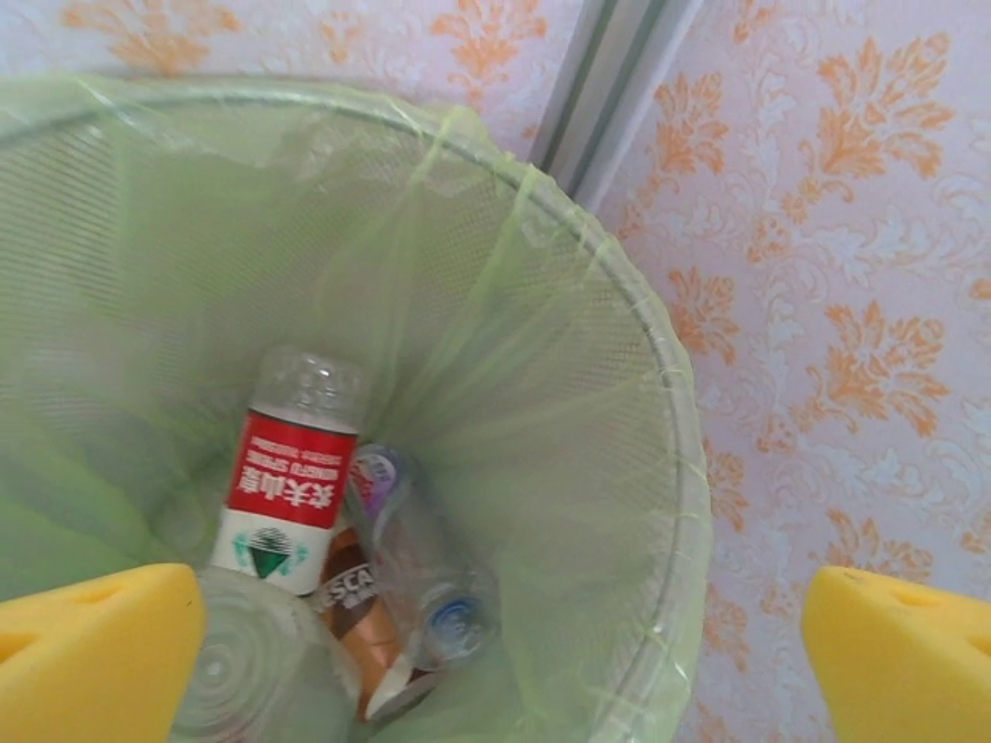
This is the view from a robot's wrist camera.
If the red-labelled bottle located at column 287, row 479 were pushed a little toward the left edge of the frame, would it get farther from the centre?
yes

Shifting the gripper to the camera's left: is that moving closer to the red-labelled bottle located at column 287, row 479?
yes

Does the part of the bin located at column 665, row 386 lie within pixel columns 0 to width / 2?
no

